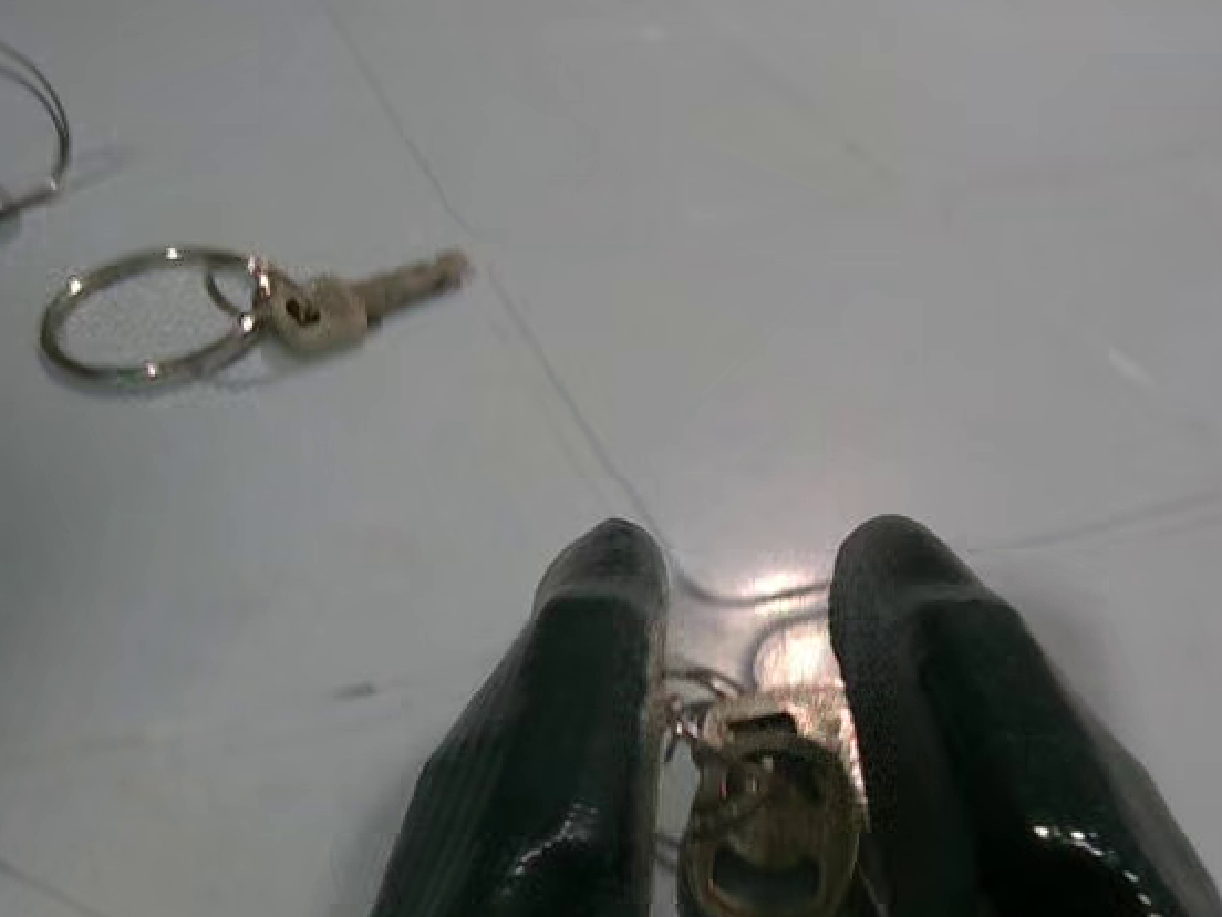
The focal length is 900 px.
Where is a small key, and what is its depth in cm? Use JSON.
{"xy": [326, 313], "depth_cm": 17.6}
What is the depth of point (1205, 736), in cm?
13.1
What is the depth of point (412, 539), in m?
0.15
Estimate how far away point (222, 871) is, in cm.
11.2
